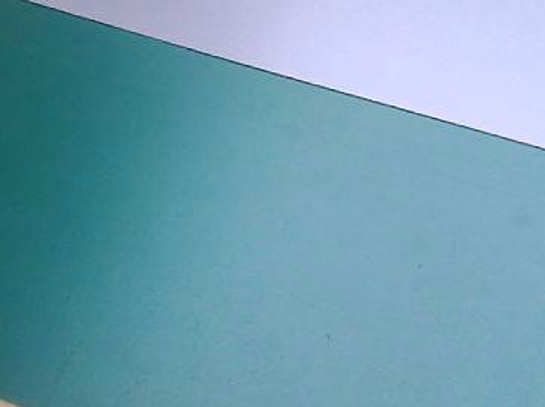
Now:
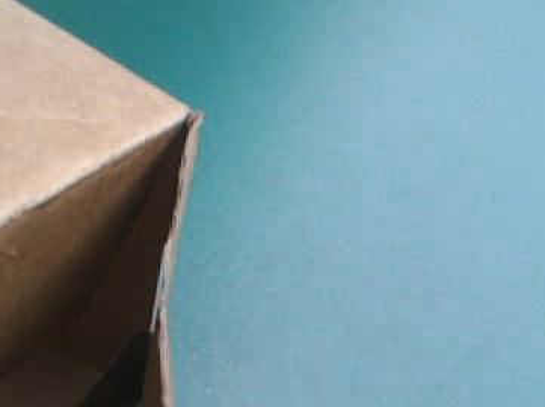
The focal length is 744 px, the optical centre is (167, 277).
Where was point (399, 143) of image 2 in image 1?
[243, 297]
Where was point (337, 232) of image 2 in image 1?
[195, 395]
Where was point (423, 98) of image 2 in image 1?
[261, 249]
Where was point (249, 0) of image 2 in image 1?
[101, 178]
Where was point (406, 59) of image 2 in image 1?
[244, 213]
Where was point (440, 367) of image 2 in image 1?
out of view
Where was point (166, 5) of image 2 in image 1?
[26, 195]
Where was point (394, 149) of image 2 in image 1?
[239, 304]
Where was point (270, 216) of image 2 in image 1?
[136, 389]
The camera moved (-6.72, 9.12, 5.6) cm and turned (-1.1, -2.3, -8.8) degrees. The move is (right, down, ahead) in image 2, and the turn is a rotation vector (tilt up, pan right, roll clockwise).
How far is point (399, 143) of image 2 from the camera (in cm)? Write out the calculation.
Match in image 1: (243, 297)
Lens distortion: small
Corrected for the turn = (243, 297) rotated by (1.1, 2.3, 8.8) degrees = (270, 297)
Parallax in y = 297 - 143 = 154 px
Pixels from centre = 297 - 277 = 20 px
Depth = (focal length × move down - pixels from centre × move ahead) / parallax = (744 × 9.12 - 20 × 5.6) / 154 = (6785.28 - 112) / 154 = 6673.28 / 154 = 43.3 cm
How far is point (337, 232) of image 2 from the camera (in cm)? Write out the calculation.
Match in image 1: (195, 395)
Lens distortion: small
Corrected for the turn = (195, 395) rotated by (1.1, 2.3, 8.8) degrees = (207, 386)
Parallax in y = 386 - 232 = 154 px
Pixels from centre = 386 - 277 = 109 px
Depth = (focal length × move down - pixels from centre × move ahead) / parallax = (744 × 9.12 - 109 × 5.6) / 154 = (6785.28 - 610.4) / 154 = 6174.88 / 154 = 40.1 cm
